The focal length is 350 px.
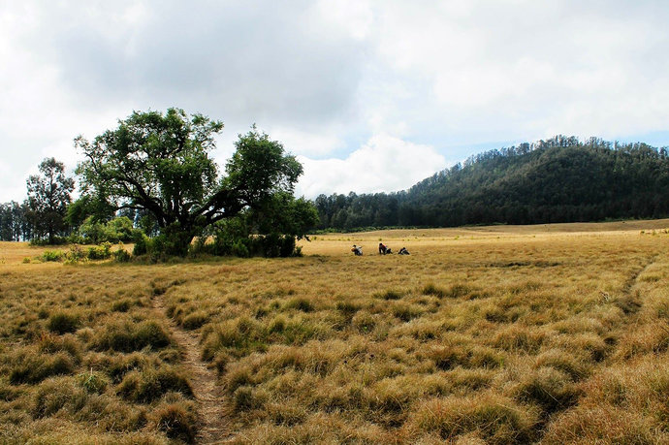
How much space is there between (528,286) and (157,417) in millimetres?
10764

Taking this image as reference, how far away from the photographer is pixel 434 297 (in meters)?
10.3

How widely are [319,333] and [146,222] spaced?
28807 mm

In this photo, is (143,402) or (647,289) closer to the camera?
(143,402)

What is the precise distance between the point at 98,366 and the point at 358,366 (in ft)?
14.5

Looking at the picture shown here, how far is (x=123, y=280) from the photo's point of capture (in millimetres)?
14688

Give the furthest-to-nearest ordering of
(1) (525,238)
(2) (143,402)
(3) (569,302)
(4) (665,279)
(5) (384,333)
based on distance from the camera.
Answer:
(1) (525,238), (4) (665,279), (3) (569,302), (5) (384,333), (2) (143,402)

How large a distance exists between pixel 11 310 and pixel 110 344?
4.94m

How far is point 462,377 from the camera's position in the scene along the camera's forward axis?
202 inches

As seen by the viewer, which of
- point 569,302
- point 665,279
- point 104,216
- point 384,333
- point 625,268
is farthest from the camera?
point 104,216

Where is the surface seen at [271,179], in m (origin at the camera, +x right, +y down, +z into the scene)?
(-5.14, -3.50, 28.66)

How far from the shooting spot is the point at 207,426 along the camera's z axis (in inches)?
181

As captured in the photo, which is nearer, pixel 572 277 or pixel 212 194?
pixel 572 277

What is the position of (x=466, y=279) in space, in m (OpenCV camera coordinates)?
(5.08, 2.20, 13.40)

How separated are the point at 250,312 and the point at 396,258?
57.1 ft

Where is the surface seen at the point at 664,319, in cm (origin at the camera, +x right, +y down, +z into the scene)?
(658, 193, 696)

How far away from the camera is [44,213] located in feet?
194

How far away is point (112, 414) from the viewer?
180 inches

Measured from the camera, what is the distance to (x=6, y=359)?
6012mm

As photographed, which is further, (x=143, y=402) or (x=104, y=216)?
(x=104, y=216)

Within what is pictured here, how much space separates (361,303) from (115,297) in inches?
308

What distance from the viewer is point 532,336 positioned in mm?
6488

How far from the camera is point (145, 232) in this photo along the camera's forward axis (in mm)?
30359
